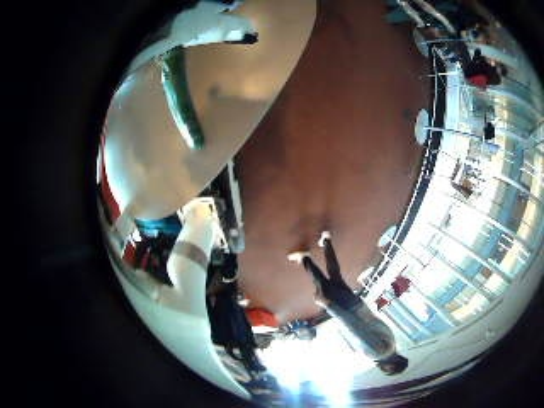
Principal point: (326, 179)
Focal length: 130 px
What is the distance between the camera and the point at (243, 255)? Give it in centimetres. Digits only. 106.3
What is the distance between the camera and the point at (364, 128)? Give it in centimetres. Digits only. 122.4
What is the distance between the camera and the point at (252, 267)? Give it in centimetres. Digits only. 115.3
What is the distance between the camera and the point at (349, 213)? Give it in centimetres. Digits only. 155.0
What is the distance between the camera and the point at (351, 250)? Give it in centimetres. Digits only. 190.6
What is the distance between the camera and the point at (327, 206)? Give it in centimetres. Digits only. 134.8
